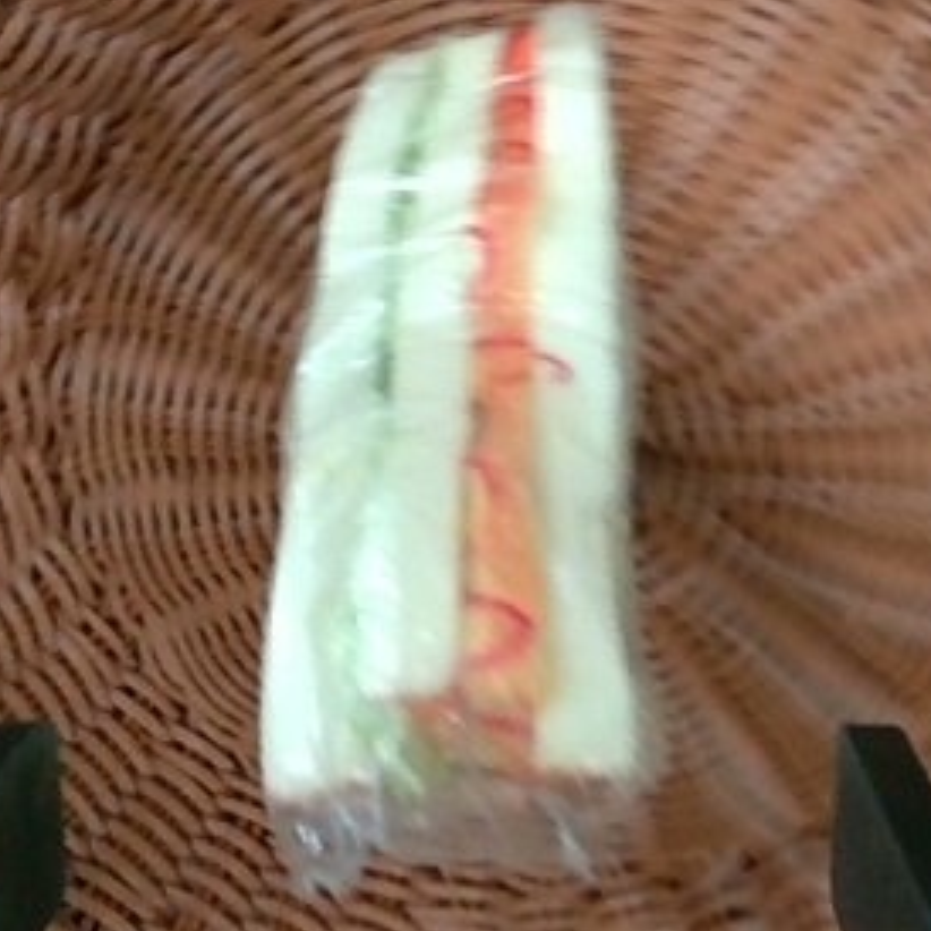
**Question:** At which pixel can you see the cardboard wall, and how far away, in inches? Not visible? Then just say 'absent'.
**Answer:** absent

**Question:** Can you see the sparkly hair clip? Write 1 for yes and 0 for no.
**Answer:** 0

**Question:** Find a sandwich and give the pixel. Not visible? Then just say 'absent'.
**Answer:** (463, 460)

